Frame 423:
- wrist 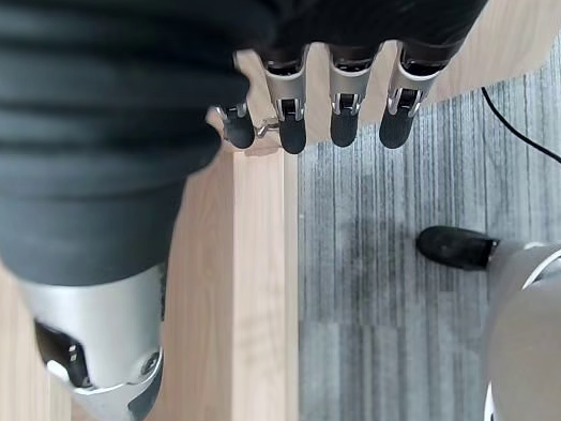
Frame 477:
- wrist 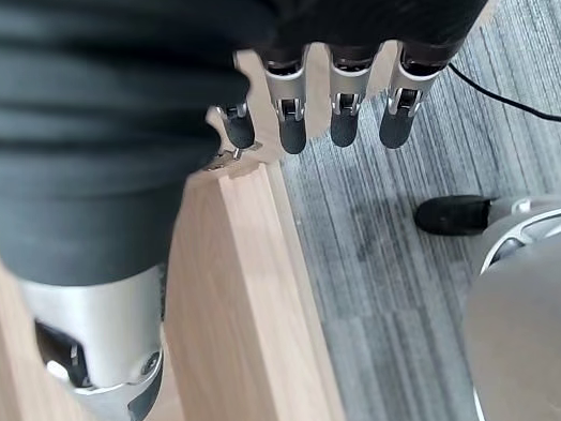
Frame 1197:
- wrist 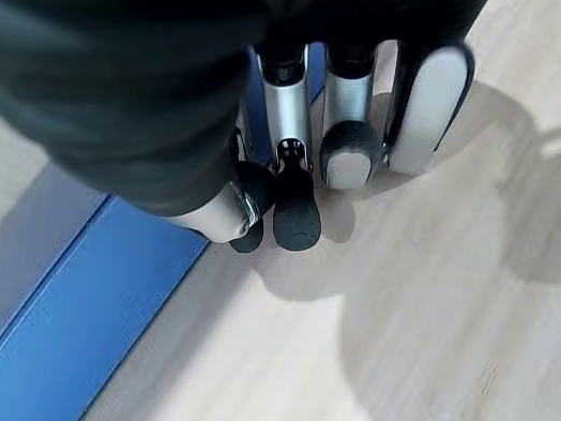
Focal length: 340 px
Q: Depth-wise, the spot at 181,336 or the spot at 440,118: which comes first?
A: The spot at 440,118.
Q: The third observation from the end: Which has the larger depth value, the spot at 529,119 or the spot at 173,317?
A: The spot at 173,317.
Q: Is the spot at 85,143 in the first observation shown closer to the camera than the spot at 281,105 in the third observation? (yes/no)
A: Yes.
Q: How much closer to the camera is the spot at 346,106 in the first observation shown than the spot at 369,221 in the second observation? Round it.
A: 0.46m.
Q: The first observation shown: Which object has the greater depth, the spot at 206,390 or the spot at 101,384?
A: The spot at 206,390.
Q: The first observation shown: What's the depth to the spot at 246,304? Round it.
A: Approx. 0.65m.
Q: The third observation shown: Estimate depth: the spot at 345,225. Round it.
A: Approx. 0.14m.
